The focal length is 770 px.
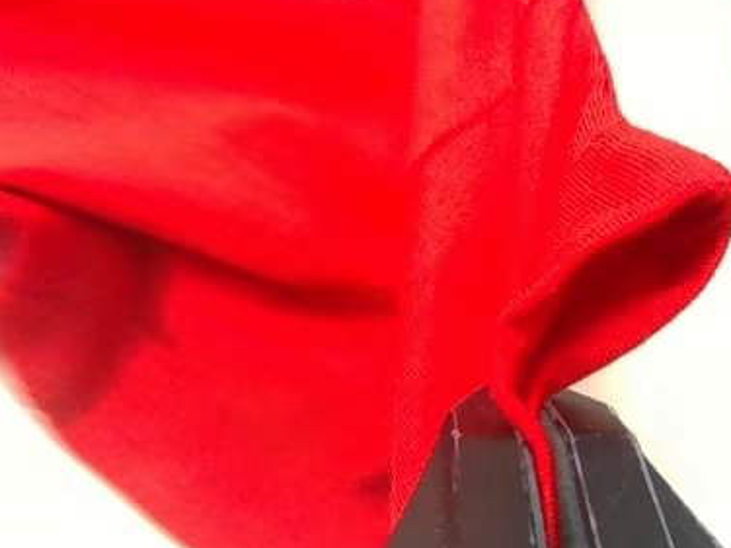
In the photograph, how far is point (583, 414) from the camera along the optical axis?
7.4 centimetres

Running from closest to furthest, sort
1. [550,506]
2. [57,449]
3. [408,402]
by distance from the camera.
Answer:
[550,506], [408,402], [57,449]

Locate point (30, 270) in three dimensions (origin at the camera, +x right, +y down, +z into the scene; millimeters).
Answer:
(-63, 0, 151)

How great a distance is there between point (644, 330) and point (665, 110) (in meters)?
0.100

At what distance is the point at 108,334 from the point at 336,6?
0.080 m

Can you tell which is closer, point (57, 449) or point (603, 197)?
point (603, 197)

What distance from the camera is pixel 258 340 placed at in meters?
0.146

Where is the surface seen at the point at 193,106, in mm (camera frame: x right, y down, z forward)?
(-35, -34, 164)

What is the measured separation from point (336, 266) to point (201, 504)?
4.9cm

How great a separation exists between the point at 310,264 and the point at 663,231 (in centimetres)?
7.7

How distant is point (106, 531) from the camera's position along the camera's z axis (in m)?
0.152

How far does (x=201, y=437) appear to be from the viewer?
0.140 meters

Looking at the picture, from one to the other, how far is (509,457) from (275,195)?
0.090m

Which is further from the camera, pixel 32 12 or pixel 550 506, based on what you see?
pixel 32 12

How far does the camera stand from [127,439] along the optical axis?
142mm

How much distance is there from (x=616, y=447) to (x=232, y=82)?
0.123 meters

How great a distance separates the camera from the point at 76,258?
152 millimetres

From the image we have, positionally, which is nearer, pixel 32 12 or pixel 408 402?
pixel 408 402

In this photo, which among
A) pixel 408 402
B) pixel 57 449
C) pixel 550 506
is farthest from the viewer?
pixel 57 449

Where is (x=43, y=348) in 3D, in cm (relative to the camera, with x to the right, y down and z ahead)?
(-6.0, 1.4, 14.7)

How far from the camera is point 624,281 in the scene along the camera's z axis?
0.080m

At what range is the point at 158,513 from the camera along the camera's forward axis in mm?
138

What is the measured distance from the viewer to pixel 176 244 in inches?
5.89
